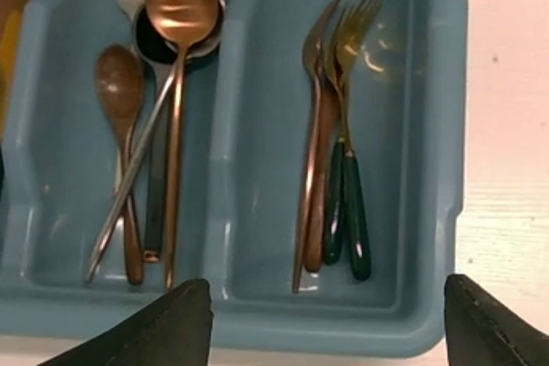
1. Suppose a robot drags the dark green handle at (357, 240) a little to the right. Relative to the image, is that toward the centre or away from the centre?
Away from the centre.
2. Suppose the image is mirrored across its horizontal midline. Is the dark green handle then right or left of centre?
Right.
